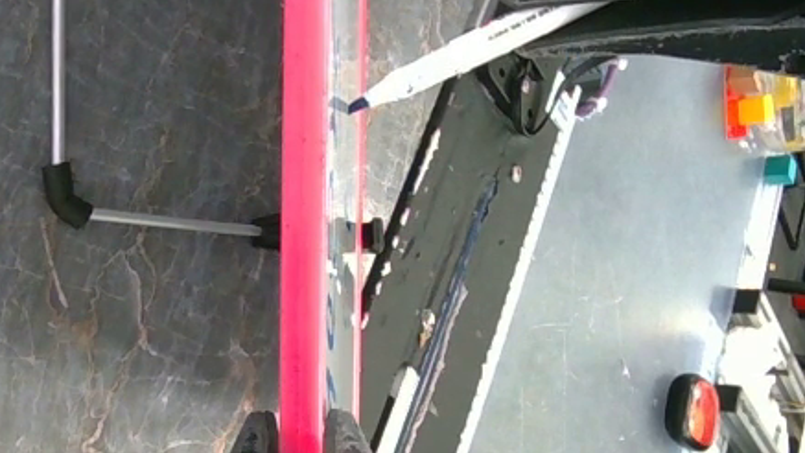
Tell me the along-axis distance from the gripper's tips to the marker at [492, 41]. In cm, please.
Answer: 12.8 centimetres
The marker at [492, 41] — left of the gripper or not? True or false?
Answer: false
